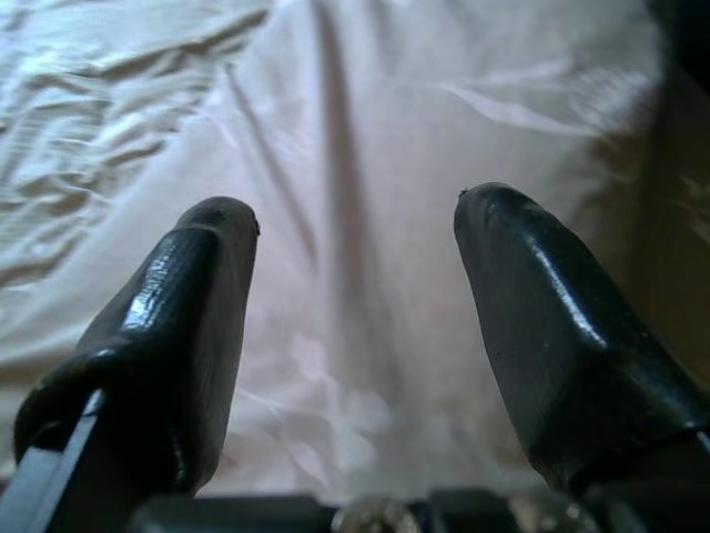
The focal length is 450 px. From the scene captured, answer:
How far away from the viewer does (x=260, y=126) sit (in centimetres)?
33.2

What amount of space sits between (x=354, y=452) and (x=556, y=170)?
0.183 meters

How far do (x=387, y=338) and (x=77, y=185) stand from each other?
1.446ft

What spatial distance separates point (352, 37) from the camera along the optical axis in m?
0.361

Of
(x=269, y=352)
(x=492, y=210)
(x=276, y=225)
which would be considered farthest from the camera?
(x=276, y=225)

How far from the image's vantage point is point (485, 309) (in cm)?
9.0

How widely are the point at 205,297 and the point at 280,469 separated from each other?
0.163 metres

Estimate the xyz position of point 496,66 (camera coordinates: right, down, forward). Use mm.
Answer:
(100, -134, 303)

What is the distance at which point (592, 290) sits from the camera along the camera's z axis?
60mm

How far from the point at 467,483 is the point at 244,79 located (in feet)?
1.108

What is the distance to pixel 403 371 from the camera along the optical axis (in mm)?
205

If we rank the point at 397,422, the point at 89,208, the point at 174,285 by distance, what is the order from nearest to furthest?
the point at 174,285, the point at 397,422, the point at 89,208

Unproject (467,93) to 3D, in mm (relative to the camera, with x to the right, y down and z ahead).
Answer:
(78, -112, 294)

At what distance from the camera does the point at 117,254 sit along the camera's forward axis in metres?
0.298

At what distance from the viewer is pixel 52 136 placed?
1.796 feet

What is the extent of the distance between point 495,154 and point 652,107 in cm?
10.9

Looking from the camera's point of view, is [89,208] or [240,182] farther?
[89,208]

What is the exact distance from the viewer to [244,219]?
0.092m

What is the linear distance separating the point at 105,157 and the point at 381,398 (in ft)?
1.530

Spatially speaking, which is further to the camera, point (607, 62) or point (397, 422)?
point (607, 62)

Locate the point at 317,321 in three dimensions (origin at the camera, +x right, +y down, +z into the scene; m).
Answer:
(-0.016, 0.030, 0.229)

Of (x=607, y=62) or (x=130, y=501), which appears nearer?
(x=130, y=501)

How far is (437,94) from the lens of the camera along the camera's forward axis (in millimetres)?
301
